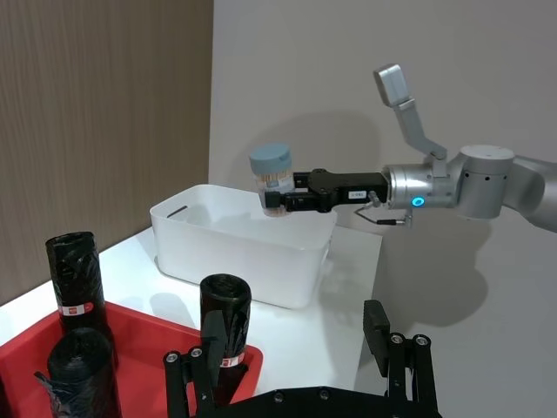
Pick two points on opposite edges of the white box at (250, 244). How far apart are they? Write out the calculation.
Actual span ≈ 27.7 cm
Endpoints: (152, 221), (322, 262)
Apparent span = √((322 − 152)² + (262 − 221)²) = 175 px
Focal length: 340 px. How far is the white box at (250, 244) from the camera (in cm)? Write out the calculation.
Distance from the camera = focal length × actual span ÷ apparent span = 340 × 27.7 ÷ 175 = 53.8 cm
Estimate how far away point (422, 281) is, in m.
0.828
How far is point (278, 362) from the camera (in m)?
0.442
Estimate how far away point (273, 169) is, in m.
0.401
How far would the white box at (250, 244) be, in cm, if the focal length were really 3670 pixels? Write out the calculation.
Distance from the camera = focal length × actual span ÷ apparent span = 3670 × 27.7 ÷ 175 = 580.9 cm
